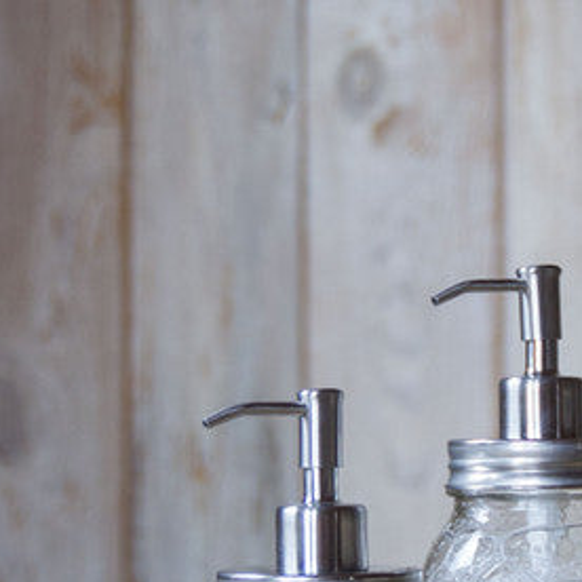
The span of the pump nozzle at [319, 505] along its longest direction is 6.4 centimeters.
